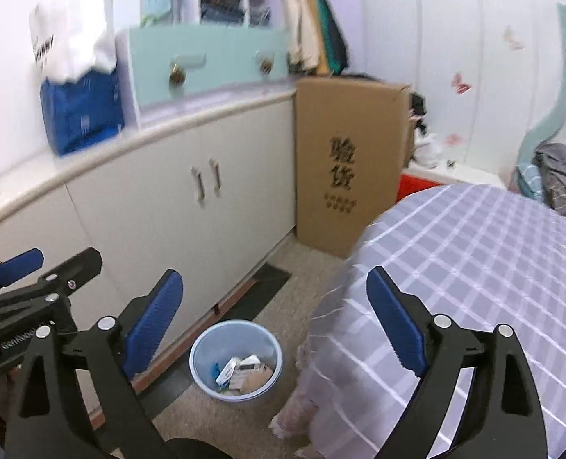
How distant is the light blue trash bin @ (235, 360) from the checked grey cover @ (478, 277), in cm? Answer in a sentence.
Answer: A string stretched from the checked grey cover @ (478, 277) to the light blue trash bin @ (235, 360) would measure 74.9 cm.
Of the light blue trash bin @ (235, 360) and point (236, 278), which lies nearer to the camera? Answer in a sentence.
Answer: Between the light blue trash bin @ (235, 360) and point (236, 278), the lens is nearest to the light blue trash bin @ (235, 360).
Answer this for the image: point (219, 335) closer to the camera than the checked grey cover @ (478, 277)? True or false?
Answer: False
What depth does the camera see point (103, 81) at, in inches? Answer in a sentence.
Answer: From the viewpoint of this photo, point (103, 81) is 17.2 in away.
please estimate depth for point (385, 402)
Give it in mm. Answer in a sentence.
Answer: Looking through the camera, point (385, 402) is about 137 mm away.
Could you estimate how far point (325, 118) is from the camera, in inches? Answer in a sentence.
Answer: The distance from the camera to point (325, 118) is 35.5 in.
